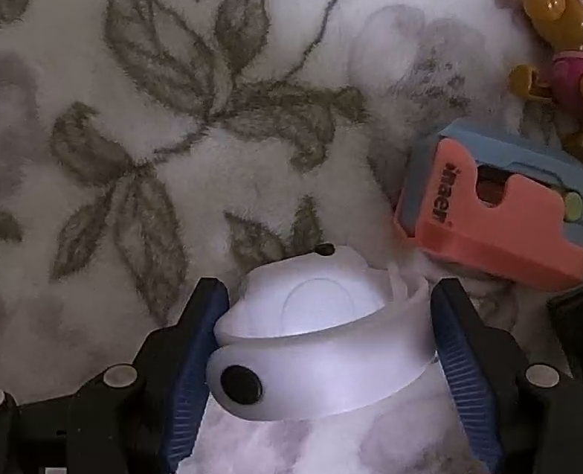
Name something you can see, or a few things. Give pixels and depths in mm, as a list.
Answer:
- grey-flowered fleece bedspread (103, 33): 123 mm

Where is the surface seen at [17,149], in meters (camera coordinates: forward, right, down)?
(0.119, -0.084, -0.023)

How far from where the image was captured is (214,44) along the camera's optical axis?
0.423ft

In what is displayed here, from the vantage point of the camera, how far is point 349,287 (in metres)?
0.107

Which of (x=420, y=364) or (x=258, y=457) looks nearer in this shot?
(x=420, y=364)

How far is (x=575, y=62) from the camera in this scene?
12.9 cm

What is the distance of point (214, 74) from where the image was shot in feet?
0.423

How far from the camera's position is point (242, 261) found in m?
0.132

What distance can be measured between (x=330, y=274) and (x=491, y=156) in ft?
0.203

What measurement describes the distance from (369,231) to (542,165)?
6.0cm

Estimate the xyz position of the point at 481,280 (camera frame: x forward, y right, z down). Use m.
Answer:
(0.145, 0.064, 0.016)

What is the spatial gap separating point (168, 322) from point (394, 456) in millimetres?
87

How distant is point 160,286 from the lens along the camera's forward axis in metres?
0.128

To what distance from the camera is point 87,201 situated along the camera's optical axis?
12.3 cm

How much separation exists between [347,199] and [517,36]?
9.5cm

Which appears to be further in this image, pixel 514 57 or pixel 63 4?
pixel 514 57

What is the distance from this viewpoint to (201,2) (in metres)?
0.128
